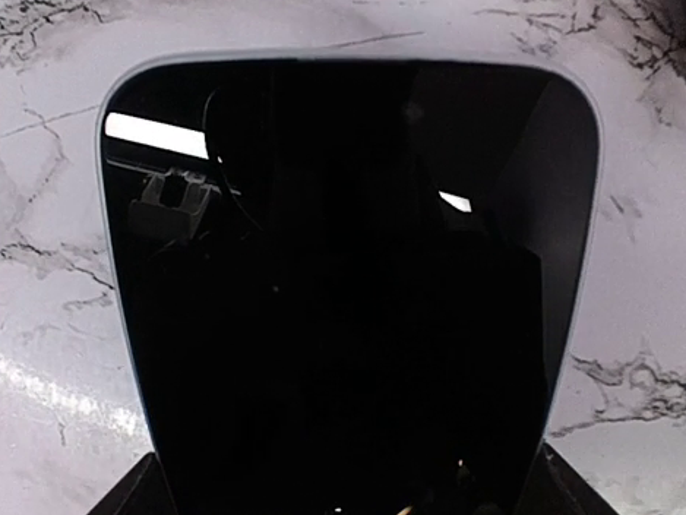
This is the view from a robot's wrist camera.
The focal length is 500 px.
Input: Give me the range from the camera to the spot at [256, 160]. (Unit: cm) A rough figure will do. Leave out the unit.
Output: 12
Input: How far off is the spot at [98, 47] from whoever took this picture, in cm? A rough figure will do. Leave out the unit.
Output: 13
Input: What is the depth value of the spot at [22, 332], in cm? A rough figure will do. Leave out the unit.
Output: 13
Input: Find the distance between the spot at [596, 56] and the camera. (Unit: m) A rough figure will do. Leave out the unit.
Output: 0.14
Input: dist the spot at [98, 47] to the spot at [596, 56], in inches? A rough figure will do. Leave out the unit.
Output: 6
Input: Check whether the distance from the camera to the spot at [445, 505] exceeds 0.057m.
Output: Yes
